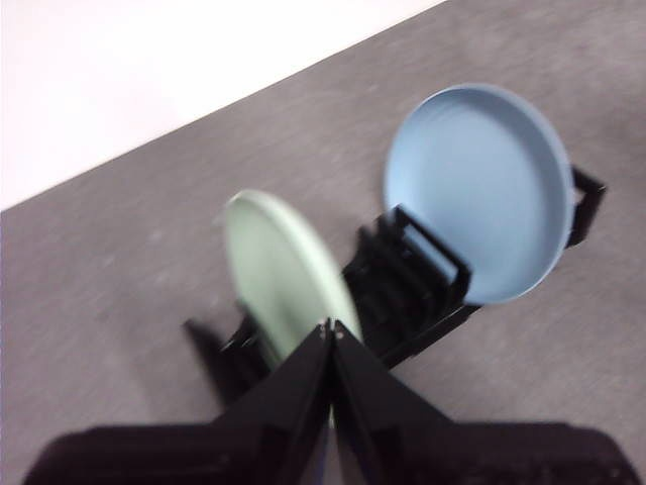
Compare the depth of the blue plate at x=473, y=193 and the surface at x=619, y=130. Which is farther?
the surface at x=619, y=130
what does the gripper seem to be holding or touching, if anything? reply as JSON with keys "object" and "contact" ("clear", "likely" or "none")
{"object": "pale green plate", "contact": "likely"}
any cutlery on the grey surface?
No, none visible.
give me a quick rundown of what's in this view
A black rack sits on a grey surface with a pale green plate and a light blue plate standing in it. The dark gripper comes in from the bottom, with its fingertips at the green plate's rim. The area at the top left is bright white.
